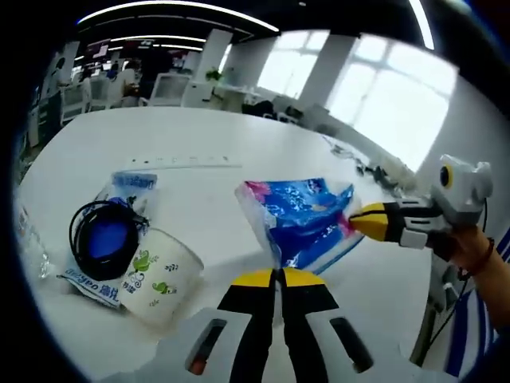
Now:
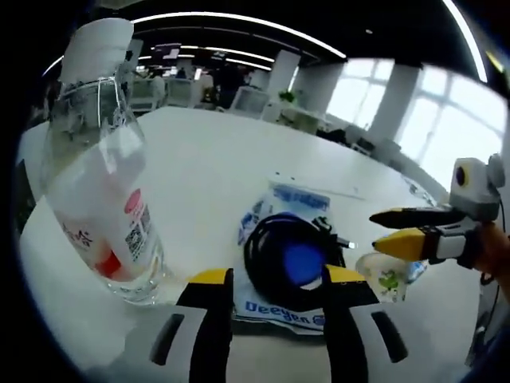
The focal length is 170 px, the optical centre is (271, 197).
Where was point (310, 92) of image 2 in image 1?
[241, 68]
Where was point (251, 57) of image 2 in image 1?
[183, 39]
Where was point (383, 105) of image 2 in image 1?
[314, 74]
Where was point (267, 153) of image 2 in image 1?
[138, 142]
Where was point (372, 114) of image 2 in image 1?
[302, 83]
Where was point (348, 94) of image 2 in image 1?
[279, 66]
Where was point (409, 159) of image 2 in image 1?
[341, 121]
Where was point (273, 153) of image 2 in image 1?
[145, 140]
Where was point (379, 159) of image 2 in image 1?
[307, 125]
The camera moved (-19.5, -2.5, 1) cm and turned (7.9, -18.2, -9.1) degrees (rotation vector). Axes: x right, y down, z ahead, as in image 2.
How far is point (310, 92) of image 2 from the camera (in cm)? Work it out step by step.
Same point in image 1: (241, 68)
Lens distortion: too large to triangulate
Depth by eye ≈ 458.2 cm
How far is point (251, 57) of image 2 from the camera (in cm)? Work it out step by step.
Same point in image 1: (183, 39)
Lens distortion: too large to triangulate
Depth by eye ≈ 412.0 cm
